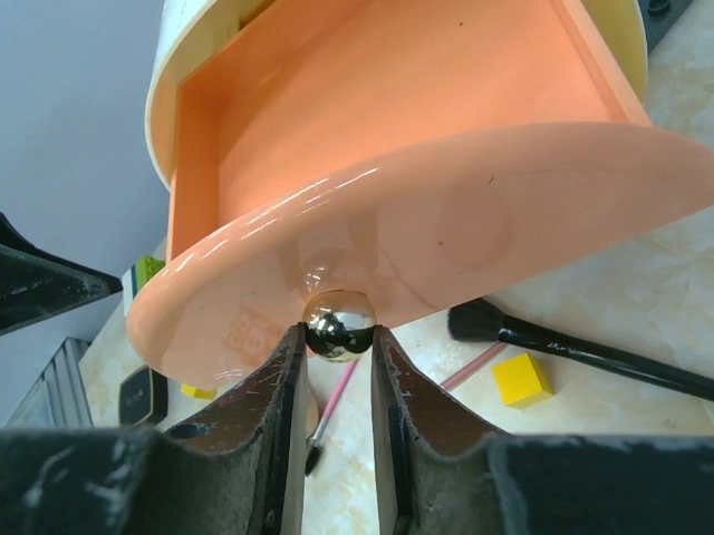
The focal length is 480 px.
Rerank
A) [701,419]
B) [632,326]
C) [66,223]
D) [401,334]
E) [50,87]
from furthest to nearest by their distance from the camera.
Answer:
[66,223] → [50,87] → [401,334] → [632,326] → [701,419]

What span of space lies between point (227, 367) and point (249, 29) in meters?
0.168

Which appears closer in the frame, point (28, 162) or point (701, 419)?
point (701, 419)

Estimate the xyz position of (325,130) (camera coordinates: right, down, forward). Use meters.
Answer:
(-0.015, -0.064, 0.226)

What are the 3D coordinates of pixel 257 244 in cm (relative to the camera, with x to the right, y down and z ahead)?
(-2.4, -0.5, 11.6)

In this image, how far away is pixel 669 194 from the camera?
0.389 ft

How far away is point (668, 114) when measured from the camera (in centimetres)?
31.2

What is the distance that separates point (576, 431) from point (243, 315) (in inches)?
8.98

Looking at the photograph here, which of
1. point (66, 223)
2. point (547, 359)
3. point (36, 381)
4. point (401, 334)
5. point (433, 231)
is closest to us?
point (433, 231)

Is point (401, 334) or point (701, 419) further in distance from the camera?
point (401, 334)

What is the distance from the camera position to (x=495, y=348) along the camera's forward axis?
32.6 cm

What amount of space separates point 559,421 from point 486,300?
93mm

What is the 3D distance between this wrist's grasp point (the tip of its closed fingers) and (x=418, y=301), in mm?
27

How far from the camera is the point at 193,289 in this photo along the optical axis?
130mm

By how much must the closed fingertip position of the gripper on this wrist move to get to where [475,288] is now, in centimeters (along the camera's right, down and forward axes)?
(4.2, -1.5, 0.5)

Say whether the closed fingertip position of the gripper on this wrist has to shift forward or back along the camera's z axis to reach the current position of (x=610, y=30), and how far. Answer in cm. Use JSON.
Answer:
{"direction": "forward", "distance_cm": 2.3}

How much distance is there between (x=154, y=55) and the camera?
0.575 meters

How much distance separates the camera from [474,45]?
0.626 feet

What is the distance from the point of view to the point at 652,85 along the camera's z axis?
325mm

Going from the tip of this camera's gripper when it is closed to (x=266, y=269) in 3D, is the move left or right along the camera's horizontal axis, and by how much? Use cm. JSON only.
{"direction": "left", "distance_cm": 2.0}

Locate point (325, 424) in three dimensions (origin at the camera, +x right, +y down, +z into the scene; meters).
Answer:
(-0.026, 0.126, 0.387)

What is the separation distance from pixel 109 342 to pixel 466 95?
24.06 inches

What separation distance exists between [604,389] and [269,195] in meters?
0.221

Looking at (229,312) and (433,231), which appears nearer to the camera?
(433,231)

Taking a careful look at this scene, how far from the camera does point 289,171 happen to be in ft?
0.758

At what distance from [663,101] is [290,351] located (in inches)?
12.69

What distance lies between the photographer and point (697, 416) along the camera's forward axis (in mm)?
251
